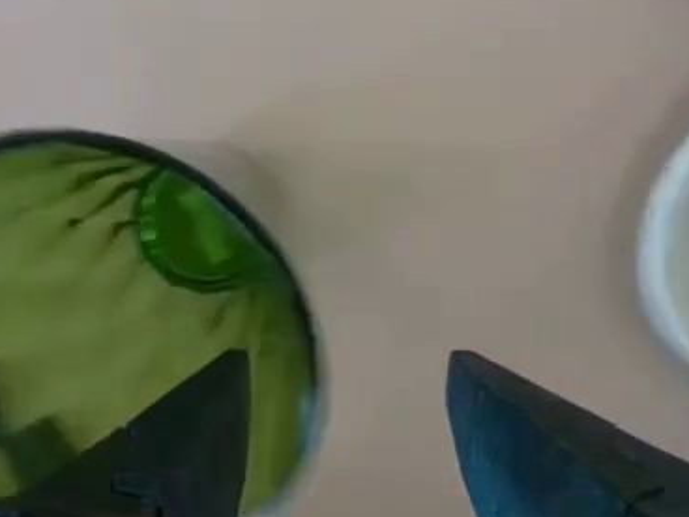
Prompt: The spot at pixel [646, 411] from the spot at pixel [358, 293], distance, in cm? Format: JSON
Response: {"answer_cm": 15.8}

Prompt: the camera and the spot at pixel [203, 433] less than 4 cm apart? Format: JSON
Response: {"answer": false}

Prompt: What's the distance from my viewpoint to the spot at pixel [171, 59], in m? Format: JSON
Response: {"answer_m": 0.292}

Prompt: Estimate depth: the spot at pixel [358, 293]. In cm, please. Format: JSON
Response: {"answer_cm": 31.8}

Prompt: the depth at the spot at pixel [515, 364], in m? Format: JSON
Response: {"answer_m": 0.324}

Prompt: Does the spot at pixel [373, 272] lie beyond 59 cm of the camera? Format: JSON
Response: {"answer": false}

